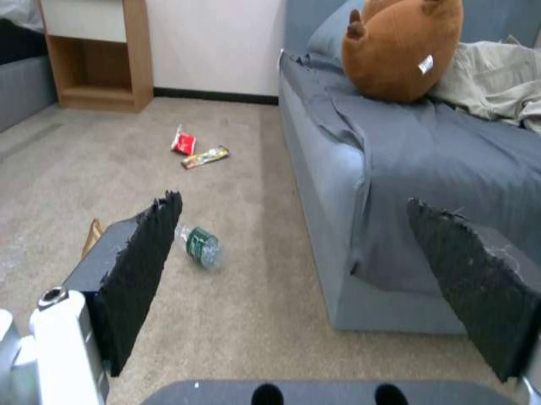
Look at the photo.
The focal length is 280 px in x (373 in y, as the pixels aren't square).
What is the distance between the camera and the bottle @ (198, 246)?
A: 36 centimeters
B: 67 centimeters

B: 67 centimeters

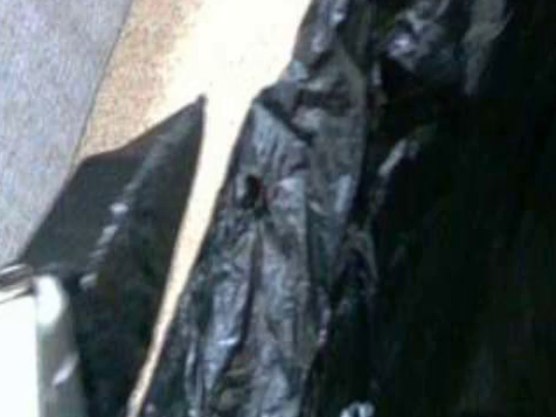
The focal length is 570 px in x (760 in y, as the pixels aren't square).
What is the distance between the camera and pixel (46, 122)?
A: 23 centimeters
B: 138 centimeters
C: 42 centimeters
D: 76 centimeters

C: 42 centimeters

